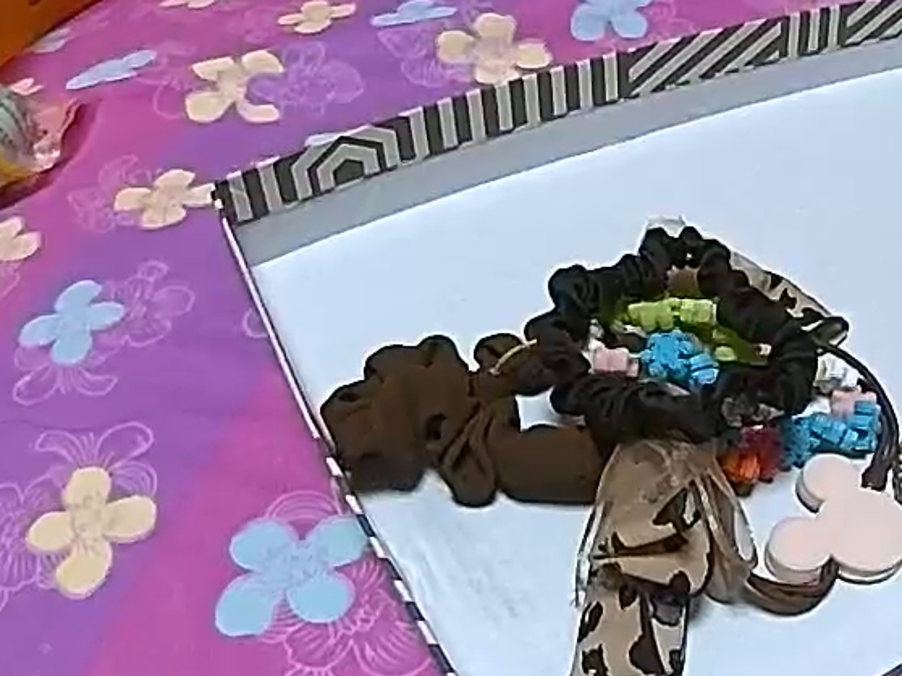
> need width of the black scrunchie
The width of the black scrunchie is 5.9 cm.
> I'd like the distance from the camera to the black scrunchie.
The picture puts the black scrunchie at a depth of 22.3 cm.
